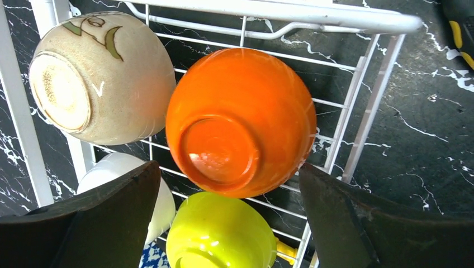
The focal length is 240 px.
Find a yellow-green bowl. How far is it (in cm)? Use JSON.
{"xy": [221, 237], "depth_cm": 20.3}
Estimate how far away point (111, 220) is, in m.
0.09
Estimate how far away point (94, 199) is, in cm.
8.4
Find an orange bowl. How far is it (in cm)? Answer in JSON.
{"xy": [241, 115], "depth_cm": 13.6}
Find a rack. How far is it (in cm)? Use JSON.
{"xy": [307, 14], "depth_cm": 7.3}
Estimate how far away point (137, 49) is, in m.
0.17
